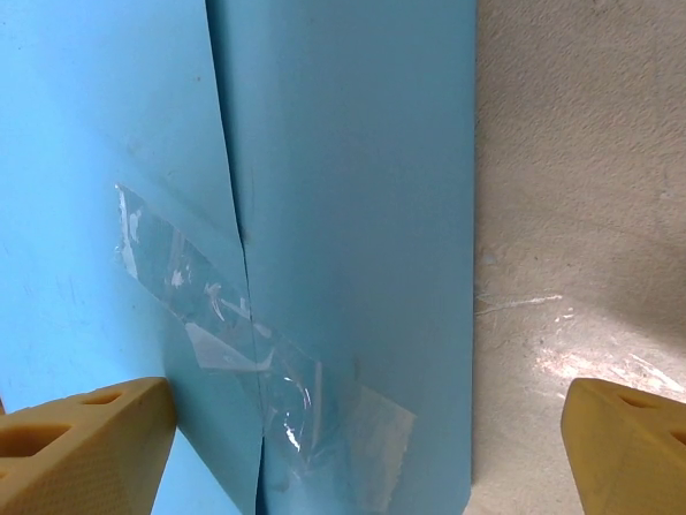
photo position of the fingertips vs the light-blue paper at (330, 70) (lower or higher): Lower
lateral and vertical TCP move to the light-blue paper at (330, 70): Left: 0.4 inches, up: 2.3 inches
